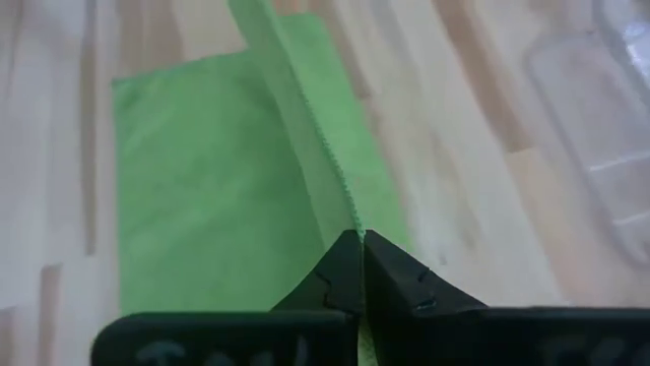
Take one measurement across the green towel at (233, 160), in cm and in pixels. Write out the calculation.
True size ≈ 23.2 cm
Edge pixels: (118, 209), (360, 108)
Size in pixels = √((360 − 118)² + (209 − 108)²) = 262 px
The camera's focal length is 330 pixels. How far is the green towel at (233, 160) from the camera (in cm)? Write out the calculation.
Distance from the camera = focal length × true size ÷ size in pixels = 330 × 23.2 ÷ 262 = 29.2 cm
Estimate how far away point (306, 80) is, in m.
0.314
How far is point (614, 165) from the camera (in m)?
0.286
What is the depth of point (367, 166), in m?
0.288
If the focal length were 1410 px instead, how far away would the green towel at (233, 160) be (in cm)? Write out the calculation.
Distance from the camera = focal length × true size ÷ size in pixels = 1410 × 23.2 ÷ 262 = 124.9 cm
